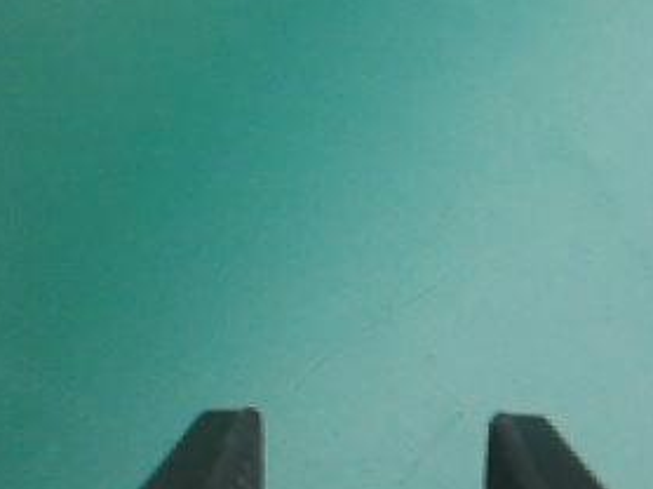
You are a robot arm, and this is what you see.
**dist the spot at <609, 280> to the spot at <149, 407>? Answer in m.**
0.166 metres

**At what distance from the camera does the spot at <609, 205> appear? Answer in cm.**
41.6 centimetres

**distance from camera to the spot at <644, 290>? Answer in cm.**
40.6 centimetres

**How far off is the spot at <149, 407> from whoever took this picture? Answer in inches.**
15.8 inches

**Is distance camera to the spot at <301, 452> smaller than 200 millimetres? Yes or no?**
no

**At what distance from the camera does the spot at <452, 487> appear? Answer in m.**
0.388 metres

